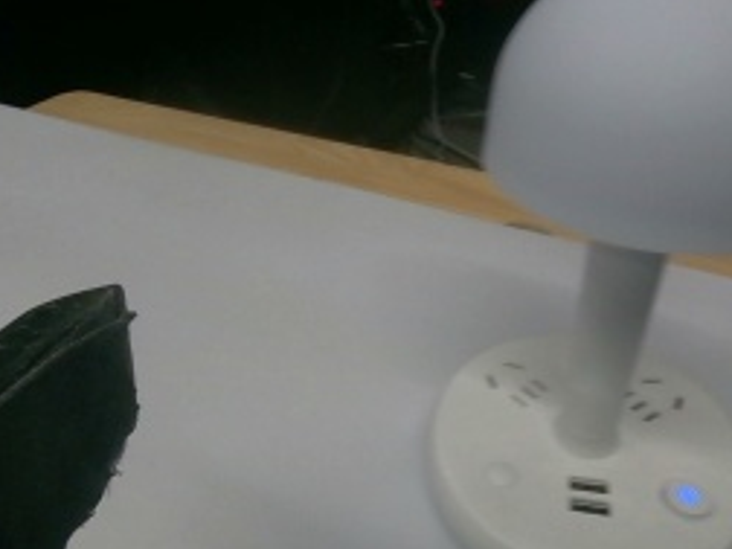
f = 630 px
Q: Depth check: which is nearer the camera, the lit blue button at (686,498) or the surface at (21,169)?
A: the lit blue button at (686,498)
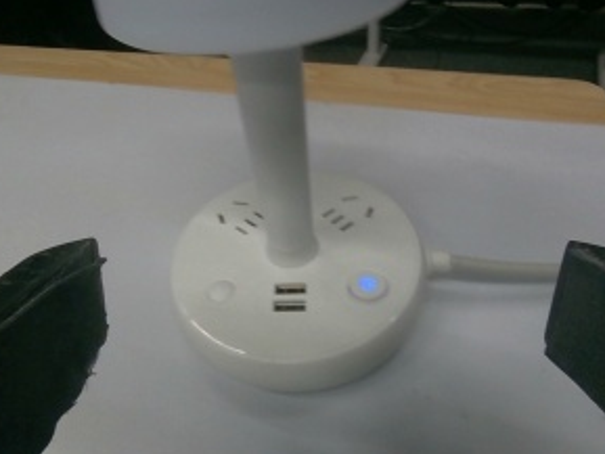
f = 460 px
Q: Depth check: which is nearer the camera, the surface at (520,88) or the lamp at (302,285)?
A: the lamp at (302,285)
